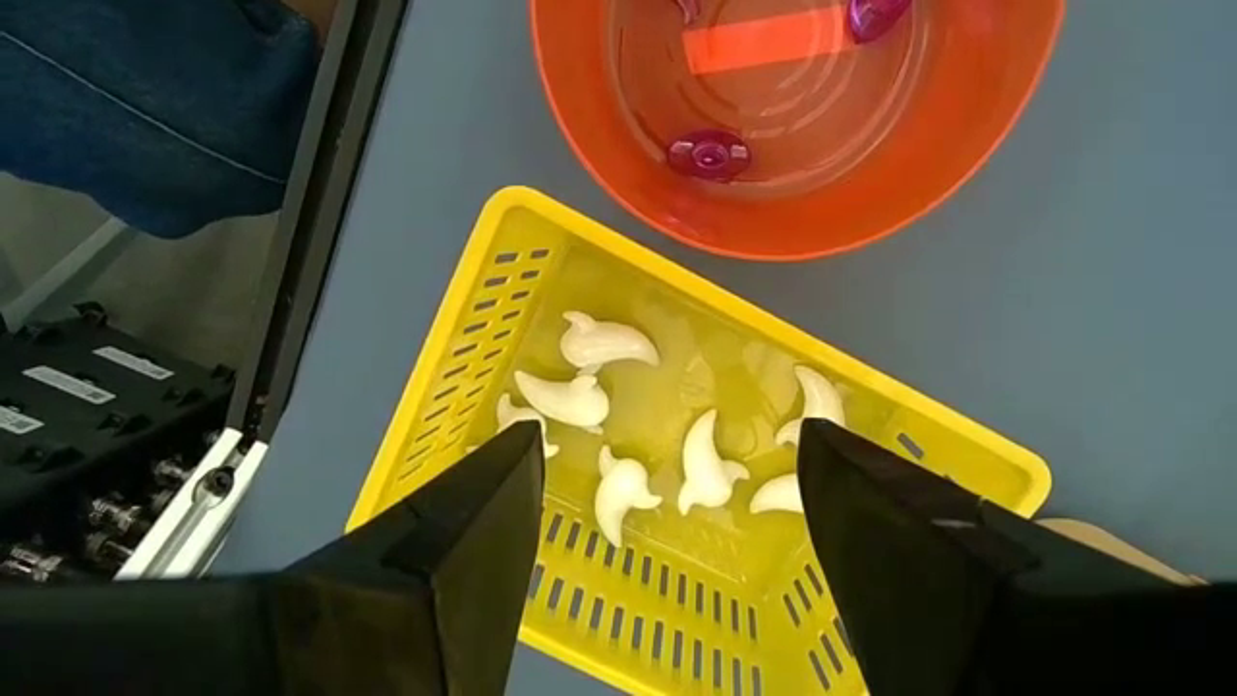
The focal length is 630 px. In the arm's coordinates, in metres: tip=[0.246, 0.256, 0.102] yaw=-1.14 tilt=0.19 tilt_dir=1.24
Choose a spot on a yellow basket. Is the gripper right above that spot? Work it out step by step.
Yellow basket: pixel (474, 331)
Going straight down, the gripper lands at: (691, 336)
Error right in the picture ≈ -0.058 m
Error up in the picture ≈ 0.009 m
Picture right, in the arm's axes = (cos(yaw), sin(yaw)) = (cos(-1.14), sin(-1.14)) = (0.418, -0.909)
Picture up, in the arm's axes = (-sin(yaw), cos(yaw)) = (0.909, 0.418)
Move = error right * picture right + error up * picture up = -0.058 * (0.418, -0.909) + 0.009 * (0.909, 0.418) = (-0.016, 0.056) m
New position = tip + move = (0.246, 0.256) + (-0.016, 0.056) = (0.230, 0.312) m
Distance to move = sqrt((-0.016)^2 + 0.056^2) = 0.058 m
Lined up (within 0.02 m)? 0.058 >= 0.02, so no
